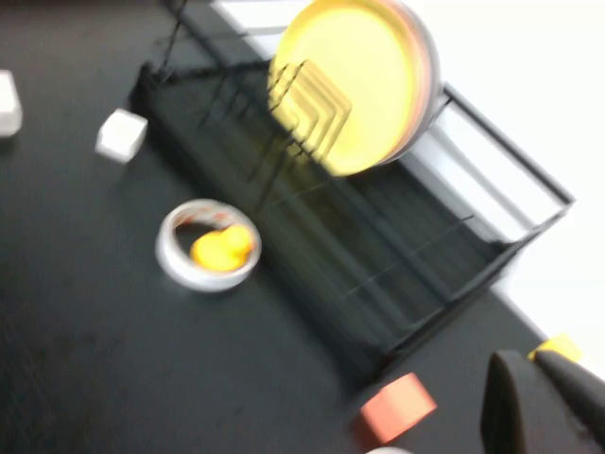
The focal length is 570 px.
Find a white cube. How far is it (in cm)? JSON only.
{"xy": [123, 131], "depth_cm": 57.3}
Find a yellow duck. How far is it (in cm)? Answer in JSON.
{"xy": [221, 250], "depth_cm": 52.9}
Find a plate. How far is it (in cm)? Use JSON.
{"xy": [357, 42], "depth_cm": 65.7}
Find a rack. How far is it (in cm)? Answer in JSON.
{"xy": [372, 259], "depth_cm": 63.9}
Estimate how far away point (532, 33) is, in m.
0.648
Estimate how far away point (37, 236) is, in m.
0.488
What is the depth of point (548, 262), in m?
0.703
